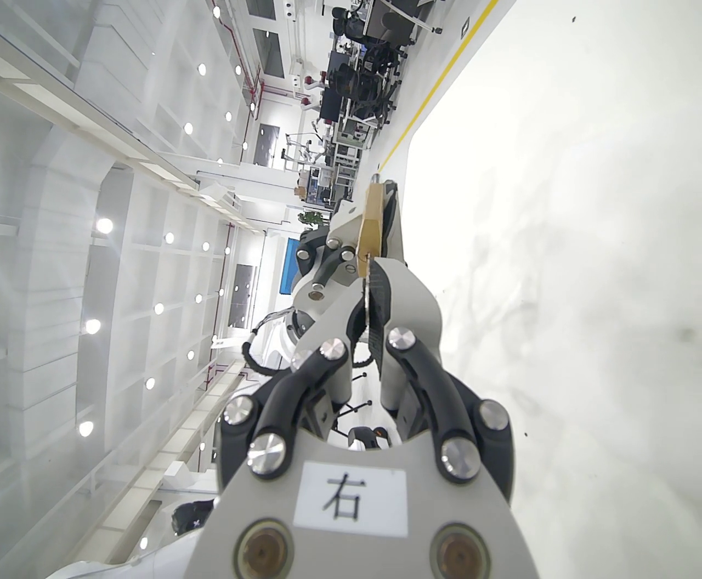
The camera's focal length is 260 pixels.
Query: Who's closer to the camera, the thin metal key at pixel column 366, row 299 or the padlock at pixel column 369, row 233?
Result: The thin metal key.
Query: Report the depth value at the surface at column 524, row 301. Measure in meters.
Result: About 0.229 m.
Query: If I'm looking through this camera, how far away is the surface at column 152, row 80 in meters?
Result: About 3.279 m.
Query: Check which of the surface at column 374, row 285 and the surface at column 352, row 154 is farther from the camera.
Result: The surface at column 352, row 154.
Query: Tell me which of the surface at column 516, row 142 and the surface at column 106, row 208 sits nearer to the lens.
Result: The surface at column 516, row 142.
